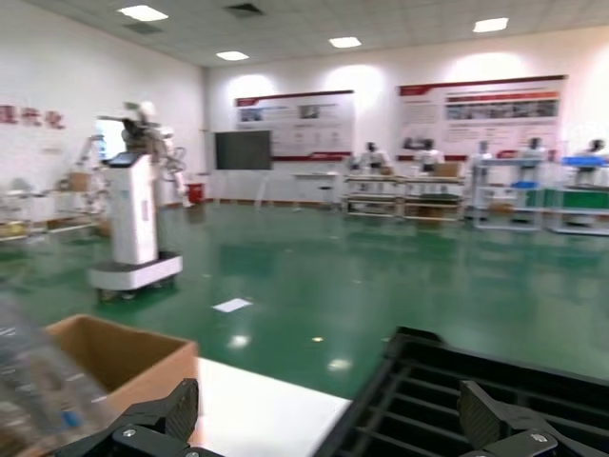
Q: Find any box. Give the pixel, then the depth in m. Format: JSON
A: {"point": [125, 357], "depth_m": 0.57}
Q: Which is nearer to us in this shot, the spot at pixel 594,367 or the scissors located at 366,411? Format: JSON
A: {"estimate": null}
